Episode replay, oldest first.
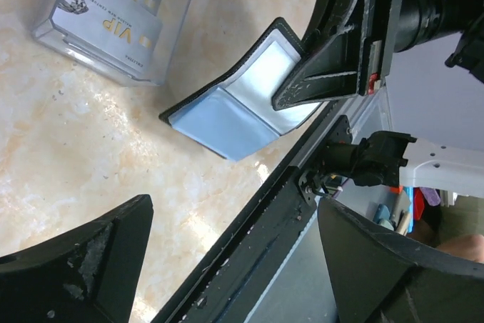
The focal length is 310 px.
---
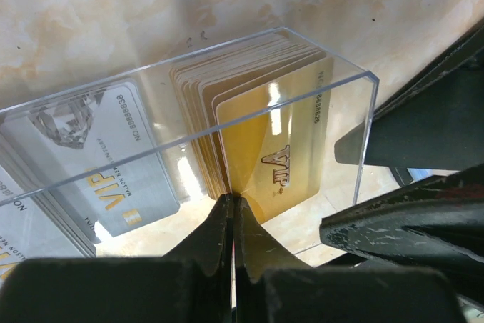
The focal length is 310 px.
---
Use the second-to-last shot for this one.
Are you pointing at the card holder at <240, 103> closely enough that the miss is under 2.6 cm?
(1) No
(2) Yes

(1) No

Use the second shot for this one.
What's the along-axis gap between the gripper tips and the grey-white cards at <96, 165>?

1.5 cm.

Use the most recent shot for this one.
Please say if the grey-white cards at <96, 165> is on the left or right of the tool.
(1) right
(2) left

(2) left

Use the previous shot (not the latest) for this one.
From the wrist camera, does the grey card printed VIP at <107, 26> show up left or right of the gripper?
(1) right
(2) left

(2) left

